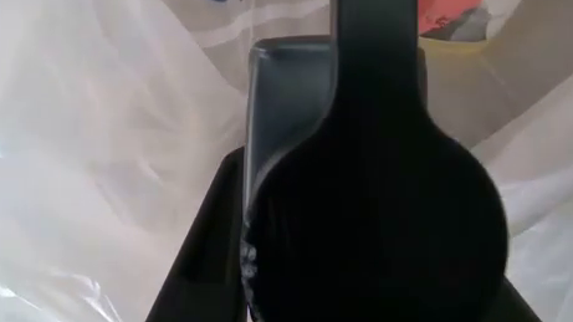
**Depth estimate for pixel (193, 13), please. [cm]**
21.0

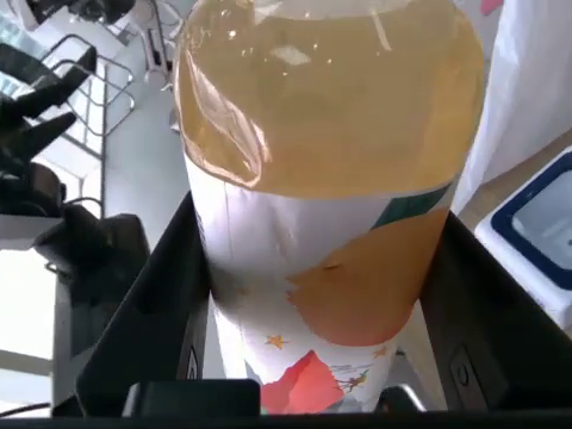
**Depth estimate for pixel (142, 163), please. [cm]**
252.4

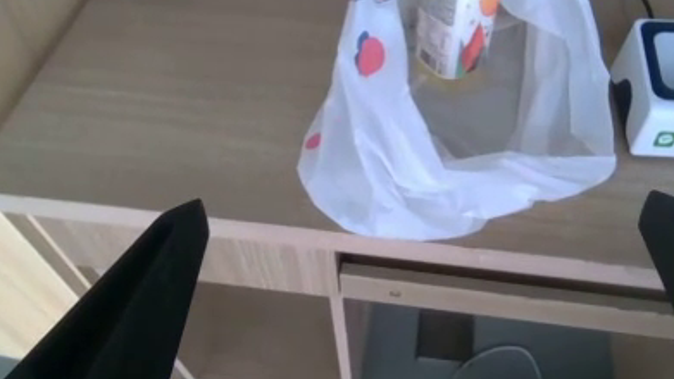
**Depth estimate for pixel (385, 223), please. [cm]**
40.8

